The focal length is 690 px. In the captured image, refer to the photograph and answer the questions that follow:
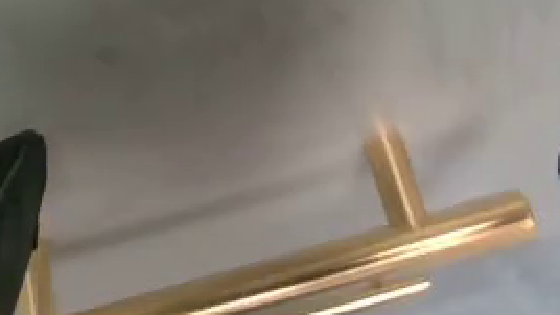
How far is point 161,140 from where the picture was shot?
0.539ft

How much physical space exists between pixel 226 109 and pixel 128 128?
0.023 meters

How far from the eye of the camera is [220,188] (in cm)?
19.2

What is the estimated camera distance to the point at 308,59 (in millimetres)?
157

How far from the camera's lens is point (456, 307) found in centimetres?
56.7

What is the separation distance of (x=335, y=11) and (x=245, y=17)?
20 mm

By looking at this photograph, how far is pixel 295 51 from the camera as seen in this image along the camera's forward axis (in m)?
0.154

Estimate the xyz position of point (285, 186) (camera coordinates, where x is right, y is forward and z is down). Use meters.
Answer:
(0.001, 0.201, 0.009)

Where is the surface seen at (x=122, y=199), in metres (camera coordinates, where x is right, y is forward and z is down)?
(-0.043, 0.181, 0.011)

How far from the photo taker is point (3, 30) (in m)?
0.121

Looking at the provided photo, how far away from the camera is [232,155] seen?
179 mm

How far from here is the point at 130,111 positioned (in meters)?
0.152

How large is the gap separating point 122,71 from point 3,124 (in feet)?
0.092

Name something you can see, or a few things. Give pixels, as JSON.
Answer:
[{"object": "brass bar handle", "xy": [262, 282]}]

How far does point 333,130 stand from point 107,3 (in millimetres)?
78
